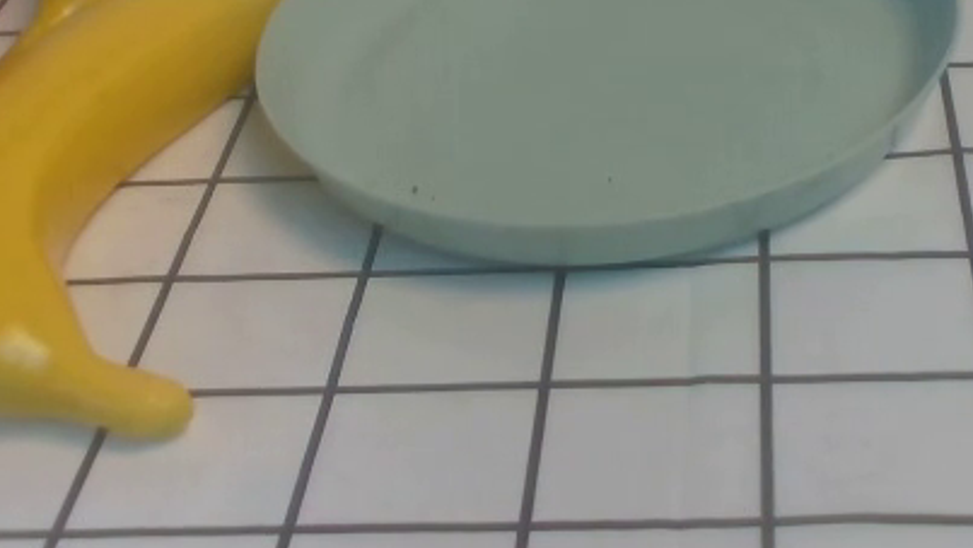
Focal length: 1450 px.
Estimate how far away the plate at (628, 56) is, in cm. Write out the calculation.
Actual size ≈ 18.1 cm
Edge pixels: (257, 79), (953, 40)
Size in pixels = √((953 - 257)² + (79 - 40)²) = 697 px
Depth = focal length × actual size / size in pixels = 1450 × 18.1 / 697 = 37.7 cm
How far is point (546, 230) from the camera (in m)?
0.329
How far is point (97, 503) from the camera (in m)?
0.301
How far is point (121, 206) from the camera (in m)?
0.375
